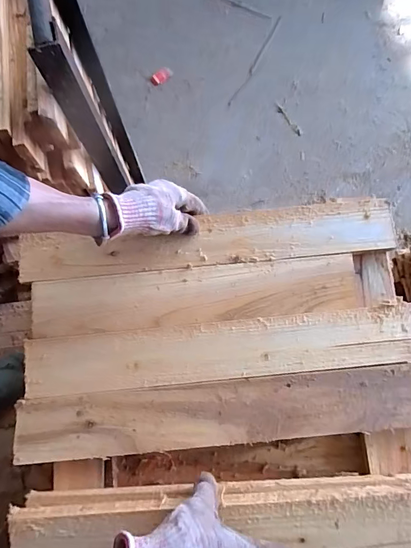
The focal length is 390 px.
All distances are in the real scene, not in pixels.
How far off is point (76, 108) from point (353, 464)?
27.40 inches

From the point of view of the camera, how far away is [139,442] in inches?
18.05

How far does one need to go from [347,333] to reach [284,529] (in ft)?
0.757

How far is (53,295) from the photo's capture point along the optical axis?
0.501 m

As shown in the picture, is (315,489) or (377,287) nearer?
(315,489)

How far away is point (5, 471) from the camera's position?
87.2 centimetres

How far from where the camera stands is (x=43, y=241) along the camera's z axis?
1.700ft

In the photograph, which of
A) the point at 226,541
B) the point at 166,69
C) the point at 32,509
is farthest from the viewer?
the point at 166,69

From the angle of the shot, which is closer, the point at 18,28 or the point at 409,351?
the point at 409,351

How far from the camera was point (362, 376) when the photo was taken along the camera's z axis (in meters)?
0.476

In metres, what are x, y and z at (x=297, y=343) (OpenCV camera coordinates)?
(0.115, 0.087, 0.484)

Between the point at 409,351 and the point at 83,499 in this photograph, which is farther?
the point at 409,351

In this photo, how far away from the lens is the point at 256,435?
459mm

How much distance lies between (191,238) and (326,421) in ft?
0.929

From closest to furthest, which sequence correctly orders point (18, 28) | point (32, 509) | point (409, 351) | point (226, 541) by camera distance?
point (226, 541) < point (32, 509) < point (409, 351) < point (18, 28)

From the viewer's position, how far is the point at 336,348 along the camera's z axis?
1.578 ft

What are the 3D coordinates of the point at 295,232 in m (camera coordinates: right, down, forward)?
(0.121, -0.056, 0.519)

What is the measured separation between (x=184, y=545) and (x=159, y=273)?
0.294 m

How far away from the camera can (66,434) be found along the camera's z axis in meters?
0.463

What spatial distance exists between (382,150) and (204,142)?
3.243ft

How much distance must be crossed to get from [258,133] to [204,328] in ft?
6.319

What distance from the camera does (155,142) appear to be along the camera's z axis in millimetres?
2278

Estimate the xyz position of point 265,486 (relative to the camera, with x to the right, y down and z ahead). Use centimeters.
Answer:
(7.0, 24.5, 44.7)
